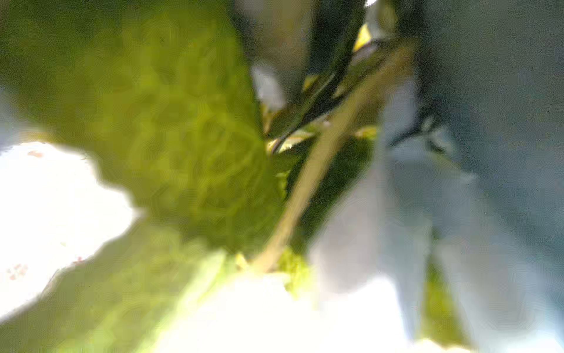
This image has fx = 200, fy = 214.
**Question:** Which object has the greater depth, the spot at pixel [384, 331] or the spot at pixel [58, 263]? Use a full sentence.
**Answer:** Comparing the spot at pixel [384, 331] with the spot at pixel [58, 263], the object at greater depth is the spot at pixel [58, 263].

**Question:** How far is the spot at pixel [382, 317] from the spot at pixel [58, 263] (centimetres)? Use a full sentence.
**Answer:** The 3D distance between the spot at pixel [382, 317] and the spot at pixel [58, 263] comes to 33.7 centimetres.

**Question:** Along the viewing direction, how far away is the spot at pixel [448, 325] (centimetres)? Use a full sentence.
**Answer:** The estimated depth of the spot at pixel [448, 325] from the camera is 8.0 centimetres.

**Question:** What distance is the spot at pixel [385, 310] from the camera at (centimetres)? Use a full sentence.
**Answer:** The spot at pixel [385, 310] appears at a camera distance of 7.2 centimetres.

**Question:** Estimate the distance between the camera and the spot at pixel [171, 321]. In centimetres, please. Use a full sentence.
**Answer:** The range from the camera to the spot at pixel [171, 321] is 6.1 centimetres.

